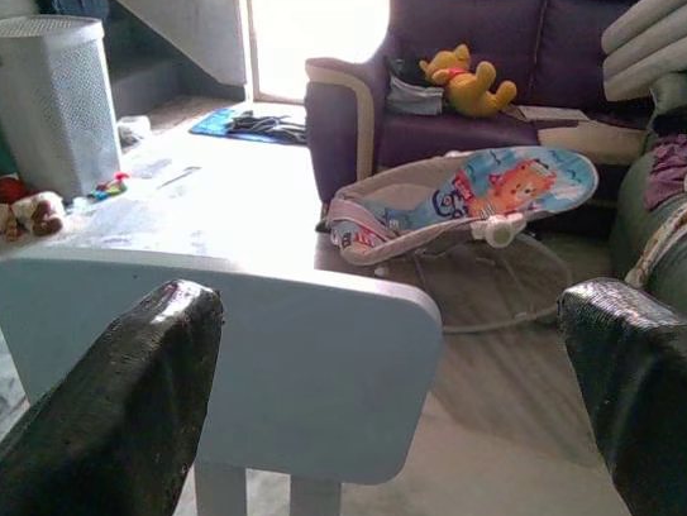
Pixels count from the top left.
[INFO] pixel [492, 205] camera depth: 130.0 cm
[INFO] more distant: pixel [182, 419] or pixel [313, 89]: pixel [313, 89]
[INFO] lens-to-pixel [397, 247] distance: 113.5 cm
[INFO] camera-to-pixel [542, 205] distance: 116.1 cm
[INFO] pixel [624, 286] distance from viewpoint: 9.1 cm
[INFO] camera-to-pixel [609, 415] distance: 8.4 cm
